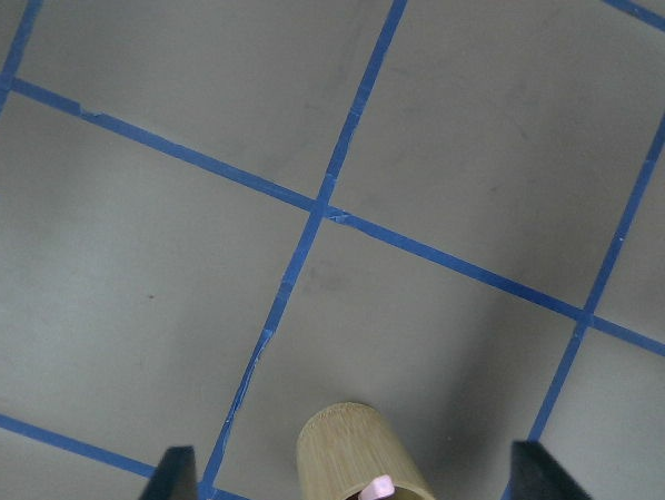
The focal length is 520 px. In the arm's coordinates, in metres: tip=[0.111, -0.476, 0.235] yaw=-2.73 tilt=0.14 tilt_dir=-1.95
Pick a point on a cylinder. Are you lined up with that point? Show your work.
Cylinder: at (347, 444)
Spot straight below the gripper: (297, 338)
Offset right in the picture ~ 0.026 m
Offset up in the picture ~ -0.060 m
Picture right, in the arm's axes = (cos(yaw), sin(yaw)) = (cos(-2.73), sin(-2.73)) = (-0.916, -0.400)
Picture up, in the arm's axes = (-sin(yaw), cos(yaw)) = (0.400, -0.916)
Move = offset right * picture right + offset up * picture up = 0.026 * (-0.916, -0.400) + (-0.060) * (0.400, -0.916) = (-0.048, 0.045) m
New position = tip + move = (0.111, -0.476) + (-0.048, 0.045) = (0.063, -0.431) m
Distance to move = sqrt((-0.048)**2 + 0.045**2) = 0.066 m
Lined up (within 0.02 m)? 0.066 >= 0.02, so no
